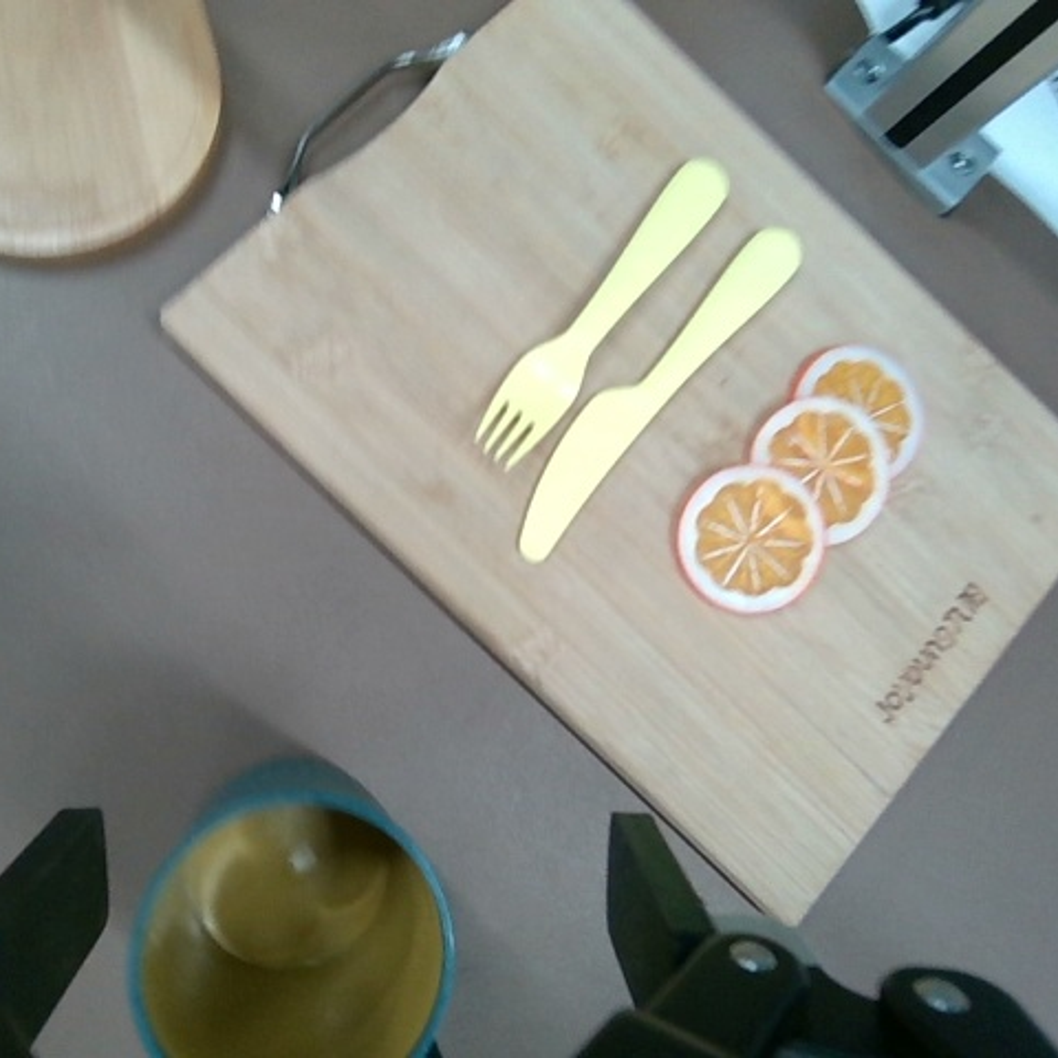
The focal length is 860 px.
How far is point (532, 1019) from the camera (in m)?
0.31
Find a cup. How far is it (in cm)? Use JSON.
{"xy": [294, 931], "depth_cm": 30.0}
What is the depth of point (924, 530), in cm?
34.0
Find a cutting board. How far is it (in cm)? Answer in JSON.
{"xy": [362, 325], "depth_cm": 32.1}
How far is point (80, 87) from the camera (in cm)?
32.8
